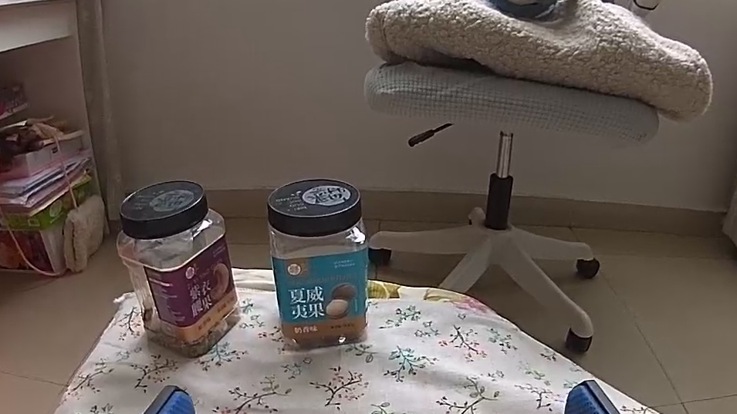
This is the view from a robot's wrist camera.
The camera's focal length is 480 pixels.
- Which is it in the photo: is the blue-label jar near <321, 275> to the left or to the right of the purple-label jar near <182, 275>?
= right
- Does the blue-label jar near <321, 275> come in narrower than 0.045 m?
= no
